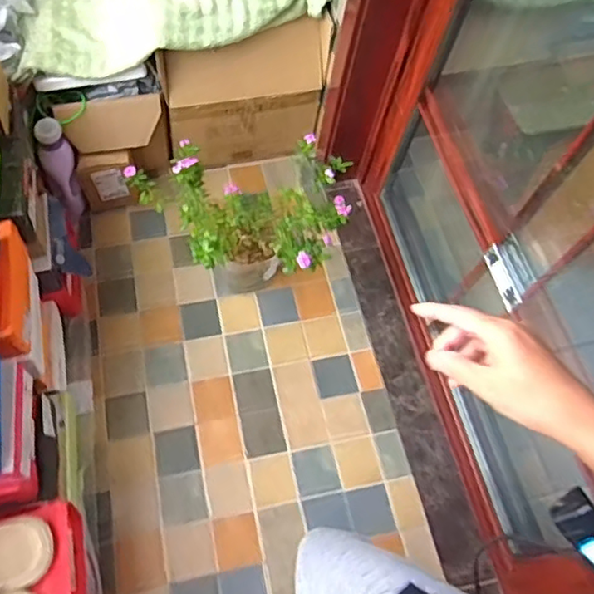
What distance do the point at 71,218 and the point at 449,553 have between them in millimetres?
1202

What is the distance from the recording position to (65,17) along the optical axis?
4.583 ft

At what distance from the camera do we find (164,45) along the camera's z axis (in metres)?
1.316

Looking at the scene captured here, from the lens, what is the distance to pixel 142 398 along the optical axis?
152.4cm

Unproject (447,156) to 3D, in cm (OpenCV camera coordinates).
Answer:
(30.8, -29.6, 126.3)

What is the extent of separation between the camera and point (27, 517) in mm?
1113

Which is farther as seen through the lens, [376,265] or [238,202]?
[376,265]

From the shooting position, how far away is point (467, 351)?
53.4 centimetres

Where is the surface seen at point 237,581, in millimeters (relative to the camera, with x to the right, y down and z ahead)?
(-132, 582, 1395)

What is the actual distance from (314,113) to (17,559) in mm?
1236

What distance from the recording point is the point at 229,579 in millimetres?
1393

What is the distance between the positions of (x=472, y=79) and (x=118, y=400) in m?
1.192

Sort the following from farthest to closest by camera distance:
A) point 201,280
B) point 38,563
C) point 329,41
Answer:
point 201,280, point 329,41, point 38,563

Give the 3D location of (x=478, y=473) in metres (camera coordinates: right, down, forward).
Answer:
(0.400, 0.380, 1.493)

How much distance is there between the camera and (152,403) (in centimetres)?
152.1

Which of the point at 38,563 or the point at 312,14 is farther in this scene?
the point at 312,14

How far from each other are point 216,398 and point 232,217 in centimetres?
46.0

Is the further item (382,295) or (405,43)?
(382,295)

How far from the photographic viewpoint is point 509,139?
155.4 cm

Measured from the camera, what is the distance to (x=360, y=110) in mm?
1506

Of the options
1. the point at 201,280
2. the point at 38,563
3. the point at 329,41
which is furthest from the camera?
the point at 201,280

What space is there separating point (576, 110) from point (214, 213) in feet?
3.587

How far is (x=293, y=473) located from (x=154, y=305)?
1.785 ft
